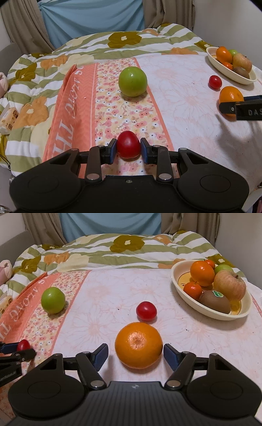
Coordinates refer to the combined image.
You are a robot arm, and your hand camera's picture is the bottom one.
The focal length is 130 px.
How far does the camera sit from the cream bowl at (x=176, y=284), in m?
about 0.219 m
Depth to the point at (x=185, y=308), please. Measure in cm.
about 22.8 cm
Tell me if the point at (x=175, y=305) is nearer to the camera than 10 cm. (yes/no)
no
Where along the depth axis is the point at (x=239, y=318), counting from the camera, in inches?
about 7.9 in
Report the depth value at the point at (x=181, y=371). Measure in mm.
about 68 mm
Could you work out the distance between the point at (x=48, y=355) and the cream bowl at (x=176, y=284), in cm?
about 25.7 cm
